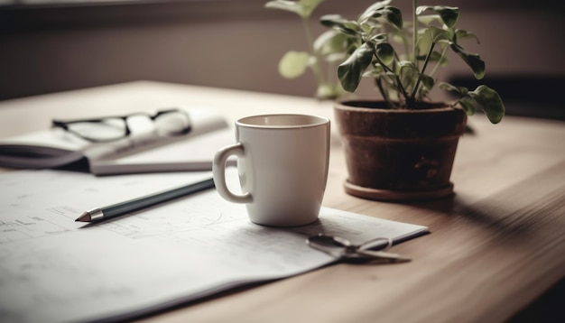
How wide is the white ceramic mug at 278,168 where the fingers would close on it? Use m. Tell me briefly. -> I'd say 0.089 meters.
What's the real length of the eyeglasses at 123,128, longest dimension? Use m. Tell me briefly. -> That's around 0.154 meters.
I'm about to grab the pencil at 143,202. How wide is it? Use m. Tell me briefly. -> Close to 0.009 meters.
Estimate the camera's range to the pencil at 143,202. Use m. Tell me briefly. -> Close to 0.784 meters.
From this vantage point, how far off is the scissors at 356,250? Use m. Tell me briefly. -> I'd estimate 0.667 meters.
